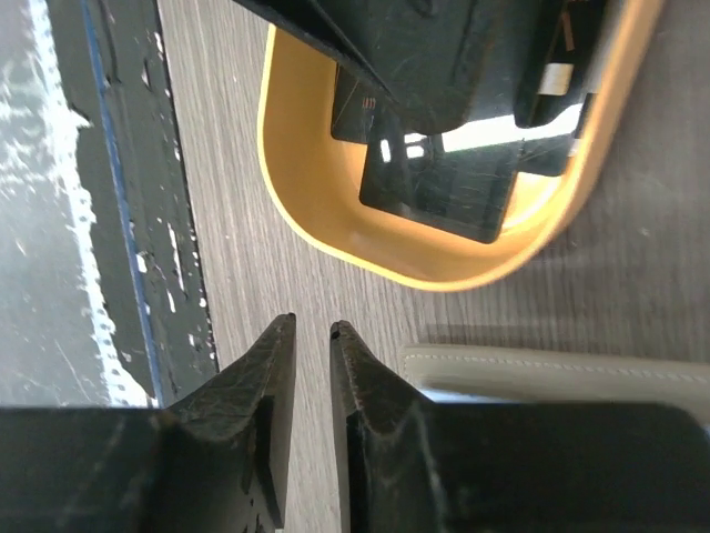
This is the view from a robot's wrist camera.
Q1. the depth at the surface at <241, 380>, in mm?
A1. Close to 93 millimeters.

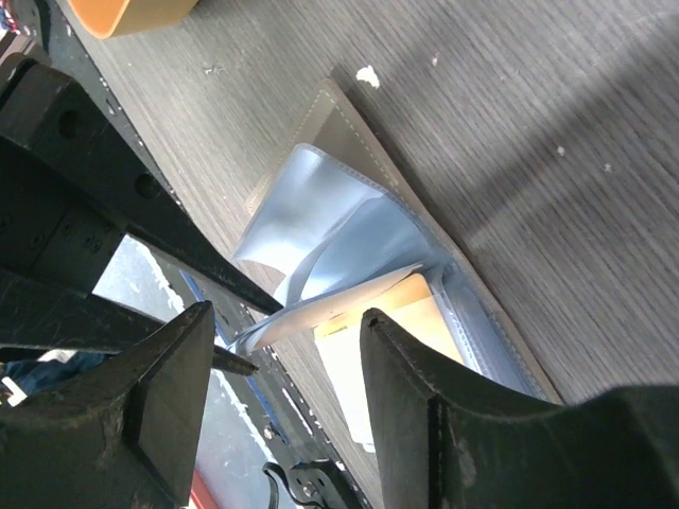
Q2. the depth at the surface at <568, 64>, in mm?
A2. Close to 117 millimeters.

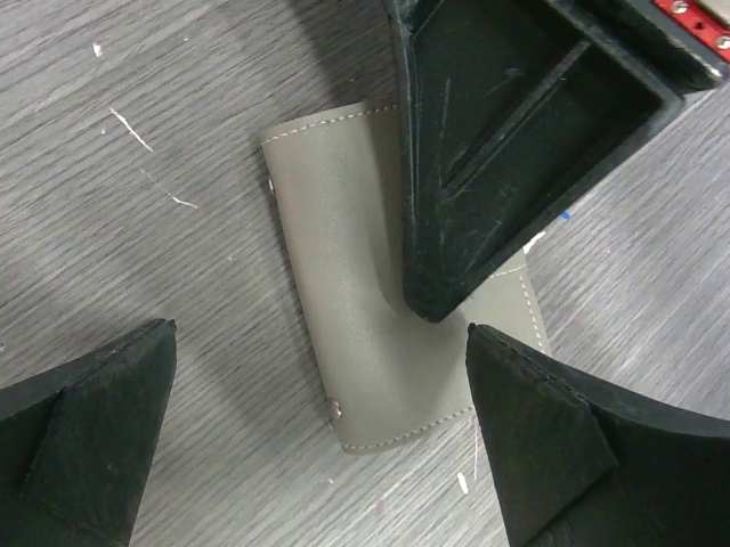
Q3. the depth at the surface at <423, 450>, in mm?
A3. Close to 184 millimeters.

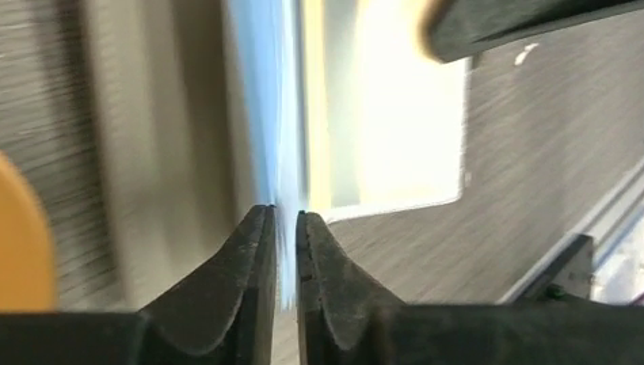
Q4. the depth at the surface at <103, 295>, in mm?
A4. Close to 167 millimeters.

